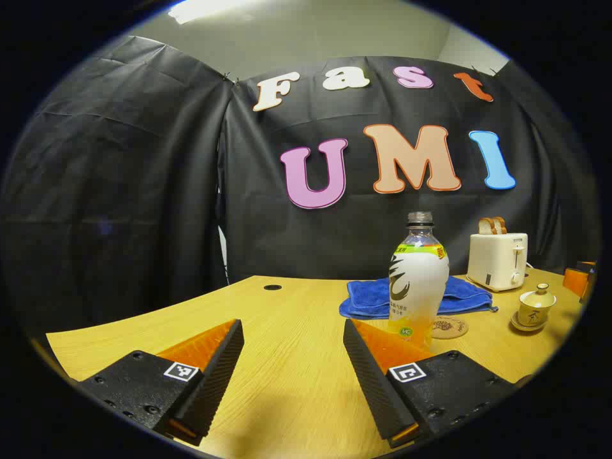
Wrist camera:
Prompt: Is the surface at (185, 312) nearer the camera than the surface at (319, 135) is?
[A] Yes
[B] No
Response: [A]

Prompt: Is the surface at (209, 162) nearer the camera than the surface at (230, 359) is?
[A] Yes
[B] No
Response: [B]

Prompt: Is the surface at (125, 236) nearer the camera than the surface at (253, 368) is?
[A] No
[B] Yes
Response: [A]

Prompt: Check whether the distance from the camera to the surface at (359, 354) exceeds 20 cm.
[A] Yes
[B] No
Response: [B]

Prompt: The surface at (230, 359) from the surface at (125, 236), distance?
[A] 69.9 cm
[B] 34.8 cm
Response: [A]

